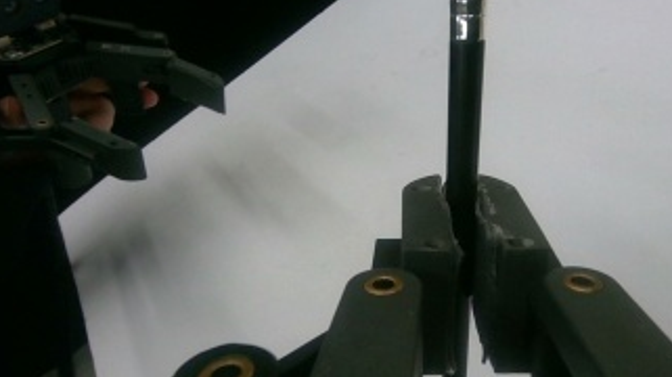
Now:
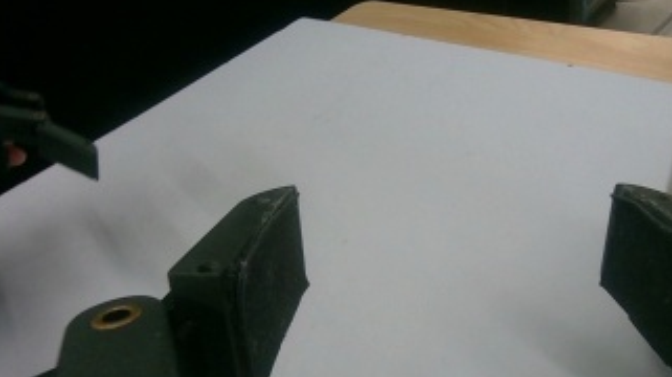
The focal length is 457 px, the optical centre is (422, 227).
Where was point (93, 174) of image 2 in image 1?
[220, 110]
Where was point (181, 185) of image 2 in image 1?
[294, 130]
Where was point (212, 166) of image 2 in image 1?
[323, 109]
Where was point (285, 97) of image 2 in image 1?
[388, 36]
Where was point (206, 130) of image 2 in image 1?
[312, 77]
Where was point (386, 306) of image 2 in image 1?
hidden
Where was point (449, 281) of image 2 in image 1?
[601, 205]
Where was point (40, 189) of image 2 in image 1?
[167, 144]
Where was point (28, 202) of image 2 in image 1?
[158, 156]
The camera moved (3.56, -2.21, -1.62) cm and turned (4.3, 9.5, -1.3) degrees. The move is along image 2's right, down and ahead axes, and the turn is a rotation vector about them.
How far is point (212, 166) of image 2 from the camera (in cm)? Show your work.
Same point in image 1: (323, 109)
Lens distortion: small
Corrected for the turn = (323, 109) rotated by (-4.3, -9.5, 1.3) degrees = (245, 137)
Disparity in x = 245 - 212 = 33 px
Pixels from centre = 245 - 422 = -177 px
Depth = (focal length * move right - pixels from centre * move ahead) / disparity = (457 * 3.56 - (-177) * (-1.62)) / 33 = (1626.92 - 286.74) / 33 = 1340.18 / 33 = 40.6 cm
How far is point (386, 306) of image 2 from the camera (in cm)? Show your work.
Same point in image 1: hidden, so can't triangulate
Estimated depth ~ 25.3 cm
